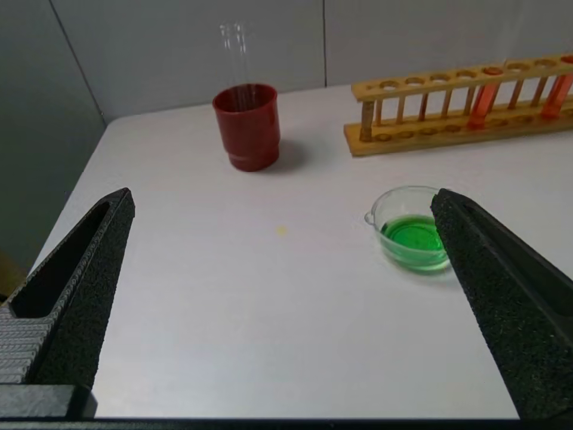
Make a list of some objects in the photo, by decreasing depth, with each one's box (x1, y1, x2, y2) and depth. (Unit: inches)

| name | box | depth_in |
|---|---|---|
| clear glass tube | [220, 21, 256, 111] | 24.1 |
| red test tube | [467, 67, 503, 130] | 18.2 |
| red plastic cup | [212, 84, 281, 171] | 17.8 |
| glass bowl | [364, 186, 450, 272] | 15.7 |

